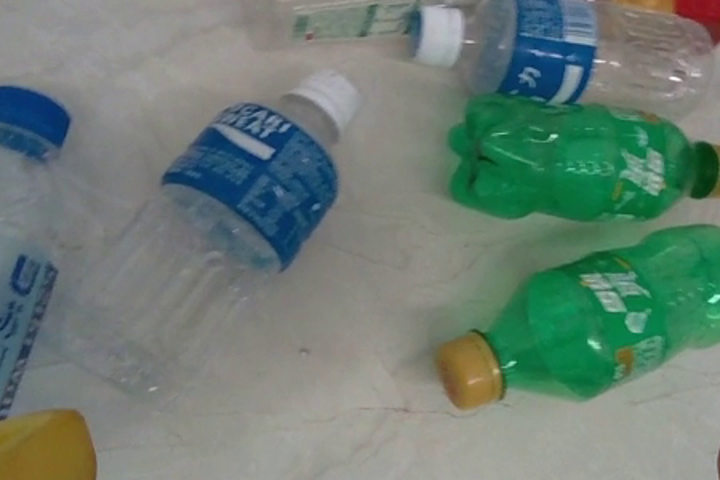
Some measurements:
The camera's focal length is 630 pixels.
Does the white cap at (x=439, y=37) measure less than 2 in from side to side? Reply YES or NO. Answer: YES.
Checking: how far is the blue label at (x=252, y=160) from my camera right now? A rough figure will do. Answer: 10 in.
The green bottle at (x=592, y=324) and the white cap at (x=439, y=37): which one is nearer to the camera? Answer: The green bottle.
